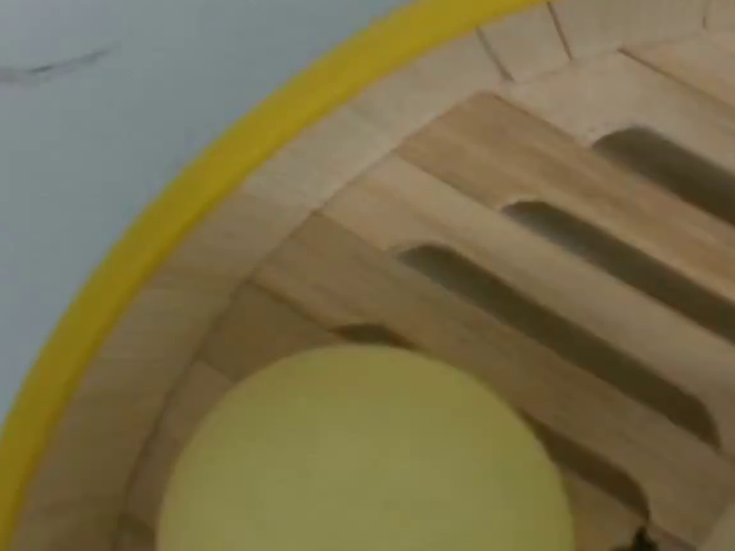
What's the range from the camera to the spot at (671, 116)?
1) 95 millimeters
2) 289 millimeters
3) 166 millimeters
3)
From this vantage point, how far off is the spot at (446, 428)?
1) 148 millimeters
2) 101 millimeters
1)
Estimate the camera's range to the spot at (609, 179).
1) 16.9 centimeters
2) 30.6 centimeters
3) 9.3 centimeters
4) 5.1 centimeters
1)
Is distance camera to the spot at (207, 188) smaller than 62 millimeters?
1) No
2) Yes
1)
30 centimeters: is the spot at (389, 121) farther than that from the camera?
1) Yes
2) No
2)
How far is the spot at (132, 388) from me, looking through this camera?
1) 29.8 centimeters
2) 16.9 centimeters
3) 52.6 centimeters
2)
